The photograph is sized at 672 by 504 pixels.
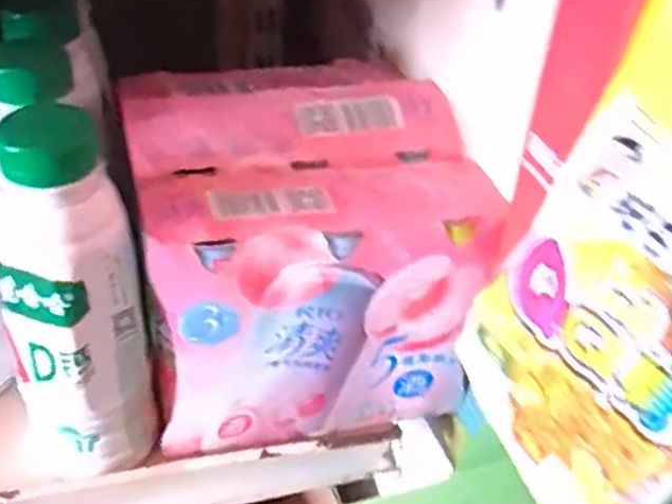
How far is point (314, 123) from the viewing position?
1.265 feet

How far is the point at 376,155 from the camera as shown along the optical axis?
15.21 inches

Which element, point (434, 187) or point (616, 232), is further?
point (434, 187)

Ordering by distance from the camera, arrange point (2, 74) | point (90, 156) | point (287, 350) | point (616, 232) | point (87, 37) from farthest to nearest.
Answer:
point (87, 37)
point (287, 350)
point (2, 74)
point (90, 156)
point (616, 232)

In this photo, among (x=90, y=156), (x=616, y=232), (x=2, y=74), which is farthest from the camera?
(x=2, y=74)

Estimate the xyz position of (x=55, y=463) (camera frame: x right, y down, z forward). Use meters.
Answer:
(-0.139, 0.105, 0.362)

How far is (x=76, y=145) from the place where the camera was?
0.28 metres

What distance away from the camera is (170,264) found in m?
0.32

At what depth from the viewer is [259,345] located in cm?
35.6

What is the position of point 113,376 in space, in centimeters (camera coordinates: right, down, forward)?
(-10.3, 5.7, 33.8)

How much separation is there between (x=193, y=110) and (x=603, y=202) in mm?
228

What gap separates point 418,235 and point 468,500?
0.407 ft

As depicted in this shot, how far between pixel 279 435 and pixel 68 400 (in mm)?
118

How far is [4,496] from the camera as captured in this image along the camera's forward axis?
0.36 meters

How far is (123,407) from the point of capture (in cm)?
35.8

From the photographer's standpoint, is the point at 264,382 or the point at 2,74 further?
the point at 264,382

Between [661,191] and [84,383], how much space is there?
0.25 metres

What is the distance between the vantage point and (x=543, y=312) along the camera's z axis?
0.22 m

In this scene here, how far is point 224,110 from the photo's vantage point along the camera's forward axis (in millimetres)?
377

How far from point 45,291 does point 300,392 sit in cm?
14.3

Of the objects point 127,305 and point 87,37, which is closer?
point 127,305

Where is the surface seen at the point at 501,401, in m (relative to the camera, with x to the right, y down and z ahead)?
(0.054, 0.049, 0.244)
